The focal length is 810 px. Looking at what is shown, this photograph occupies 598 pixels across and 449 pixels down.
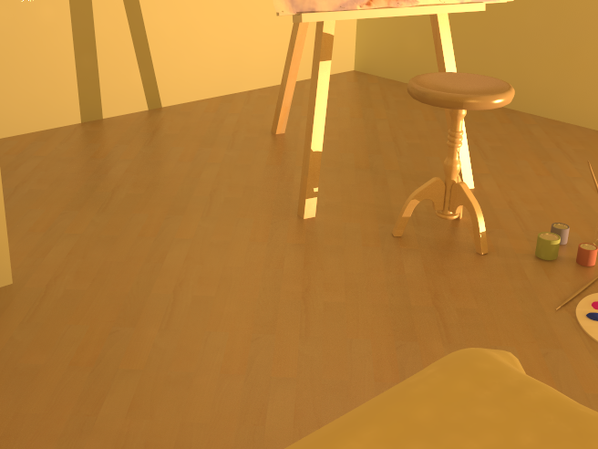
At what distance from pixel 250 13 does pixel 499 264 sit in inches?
96.8

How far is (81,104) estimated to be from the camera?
3.99 m

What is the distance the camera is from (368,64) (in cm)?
518

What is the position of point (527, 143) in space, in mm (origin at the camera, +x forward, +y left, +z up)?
(3916, -1100, 390)

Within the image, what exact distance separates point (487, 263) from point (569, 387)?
2.28 ft

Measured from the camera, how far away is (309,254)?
271 centimetres

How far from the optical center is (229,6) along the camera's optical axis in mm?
4424

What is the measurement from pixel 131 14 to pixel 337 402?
2702 mm

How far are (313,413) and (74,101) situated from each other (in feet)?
8.39

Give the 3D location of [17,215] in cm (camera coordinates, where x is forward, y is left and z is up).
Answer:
(293, 103, 3)

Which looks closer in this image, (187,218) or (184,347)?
(184,347)

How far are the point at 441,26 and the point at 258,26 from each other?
174cm

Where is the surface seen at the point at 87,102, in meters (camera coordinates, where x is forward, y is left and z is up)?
(4.01, 1.06, 0.61)

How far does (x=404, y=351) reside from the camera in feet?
7.17

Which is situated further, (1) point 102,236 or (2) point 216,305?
(1) point 102,236

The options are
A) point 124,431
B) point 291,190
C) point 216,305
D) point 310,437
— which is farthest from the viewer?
point 291,190

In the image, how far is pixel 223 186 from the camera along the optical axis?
129 inches

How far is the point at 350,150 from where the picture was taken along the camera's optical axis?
3.75 m

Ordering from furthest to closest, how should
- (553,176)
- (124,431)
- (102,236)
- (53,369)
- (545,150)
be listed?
(545,150), (553,176), (102,236), (53,369), (124,431)

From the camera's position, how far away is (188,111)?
4262mm

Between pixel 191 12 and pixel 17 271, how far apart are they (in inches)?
85.7

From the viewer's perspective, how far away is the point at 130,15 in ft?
13.2

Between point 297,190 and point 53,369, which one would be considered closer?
point 53,369
